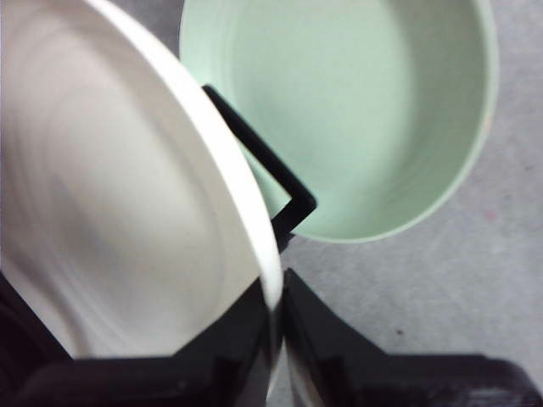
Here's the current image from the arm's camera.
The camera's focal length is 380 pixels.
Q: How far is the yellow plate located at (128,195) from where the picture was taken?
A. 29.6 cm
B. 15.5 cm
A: B. 15.5 cm
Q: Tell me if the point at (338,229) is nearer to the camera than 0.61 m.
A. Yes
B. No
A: A. Yes
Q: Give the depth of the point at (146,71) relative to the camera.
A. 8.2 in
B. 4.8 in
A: B. 4.8 in
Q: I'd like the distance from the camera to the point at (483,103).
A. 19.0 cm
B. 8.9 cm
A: A. 19.0 cm
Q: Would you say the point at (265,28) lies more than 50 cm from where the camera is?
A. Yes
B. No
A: B. No
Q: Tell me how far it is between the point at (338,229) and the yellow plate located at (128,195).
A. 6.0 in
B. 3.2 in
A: A. 6.0 in
